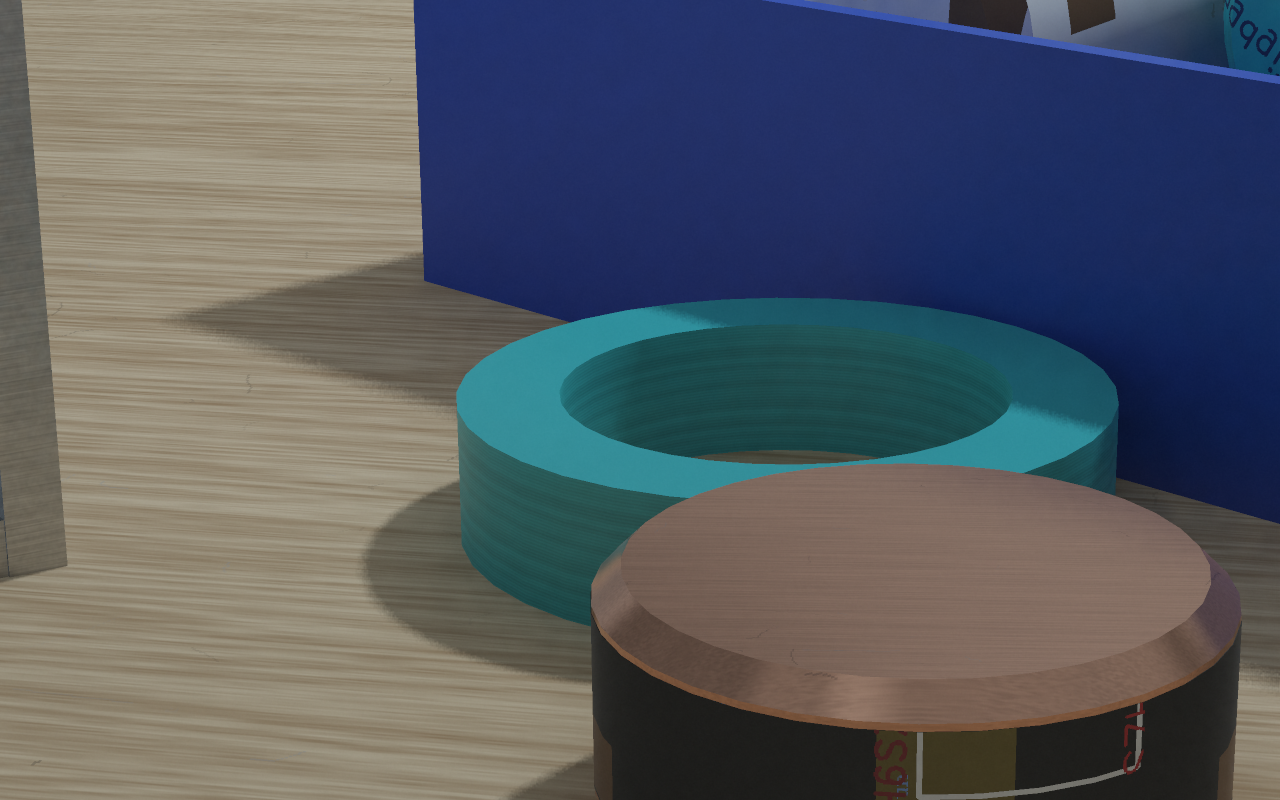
The picture puts the surface at column 633, row 115 at a depth of 57.9cm.
The depth at the can located at column 913, row 644 is 35.2cm.
Of the surface at column 368, row 238 and the surface at column 629, row 33, the more remote from the camera is the surface at column 368, row 238.
The range from the camera to the surface at column 1001, row 244 is 51.8cm.
Of the surface at column 594, row 569 and the surface at column 944, row 166, the one with the larger depth is the surface at column 944, row 166.
